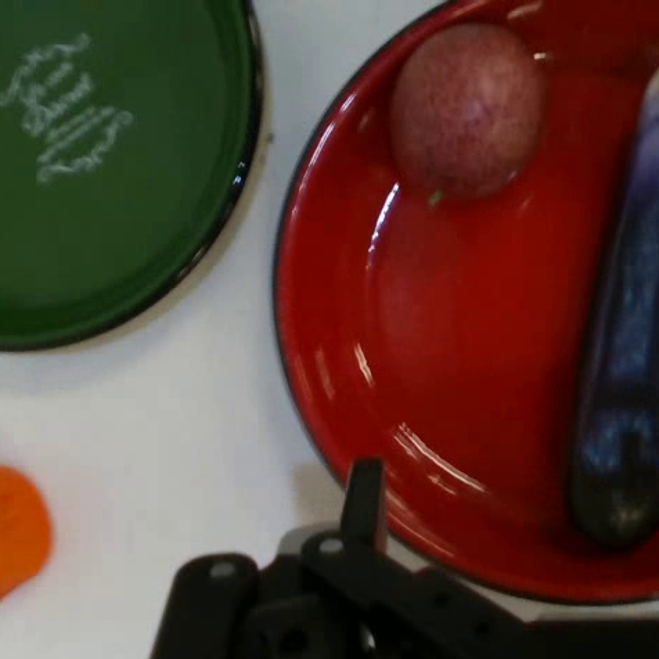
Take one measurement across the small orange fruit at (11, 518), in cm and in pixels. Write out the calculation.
True size: about 5.6 cm
Edge pixels: (11, 467), (11, 591)
Size in the image = 591 - 467 = 124 px
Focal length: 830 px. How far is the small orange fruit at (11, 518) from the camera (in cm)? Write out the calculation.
Depth = focal length * true size / size in the image = 830 * 5.6 / 124 = 37.5 cm
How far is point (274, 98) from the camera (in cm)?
38.5
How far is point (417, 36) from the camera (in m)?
0.335
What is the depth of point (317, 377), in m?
0.346
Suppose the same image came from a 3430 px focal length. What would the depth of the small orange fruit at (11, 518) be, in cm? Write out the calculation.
Depth = focal length * true size / size in the image = 3430 * 5.6 / 124 = 154.9 cm
